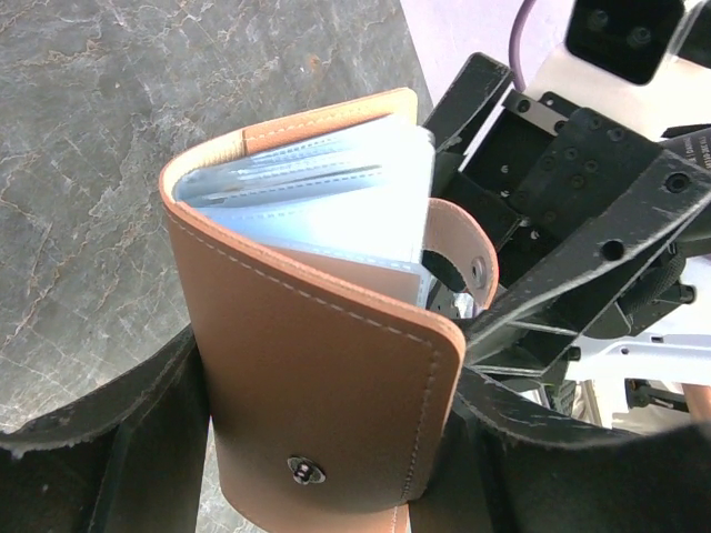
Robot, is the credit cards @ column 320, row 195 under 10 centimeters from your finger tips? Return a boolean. true
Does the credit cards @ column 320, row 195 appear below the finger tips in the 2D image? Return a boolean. False.
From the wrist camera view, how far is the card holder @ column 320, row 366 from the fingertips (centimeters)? Something like 5.9 centimeters.
